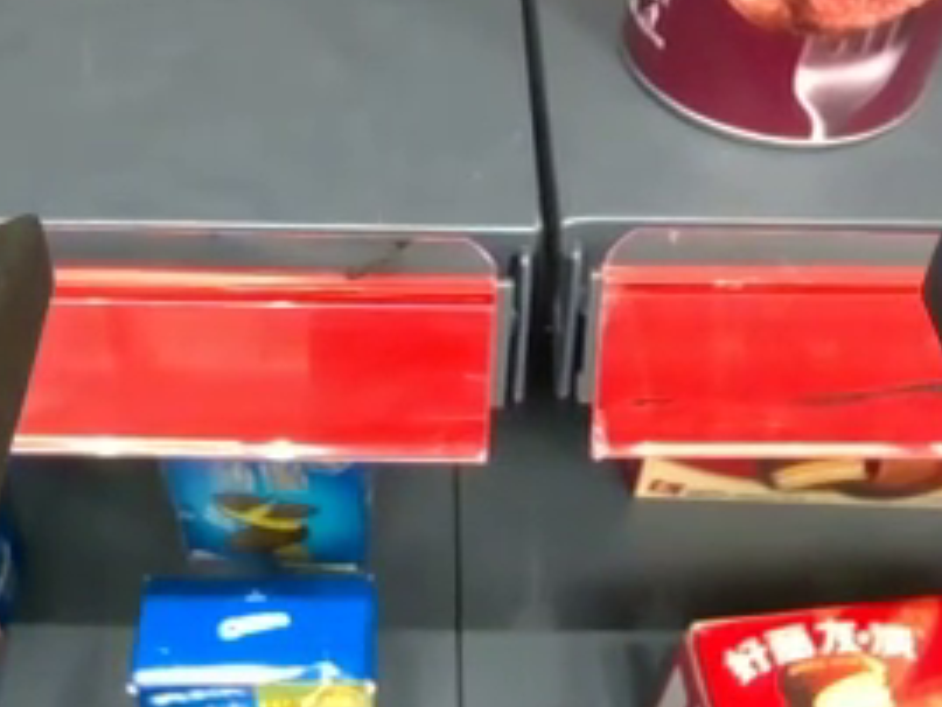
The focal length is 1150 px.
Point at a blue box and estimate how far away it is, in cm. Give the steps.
Pixel: (253, 649)
Opposite edges: (131, 679), (372, 679)
Apparent size = 372 - 131 = 241 px
Real size ≈ 9.4 cm
Depth = focal length × real size / apparent size = 1150 × 9.4 / 241 = 44.9 cm
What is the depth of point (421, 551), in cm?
61.1
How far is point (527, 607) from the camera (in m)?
0.592
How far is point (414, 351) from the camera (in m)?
0.218
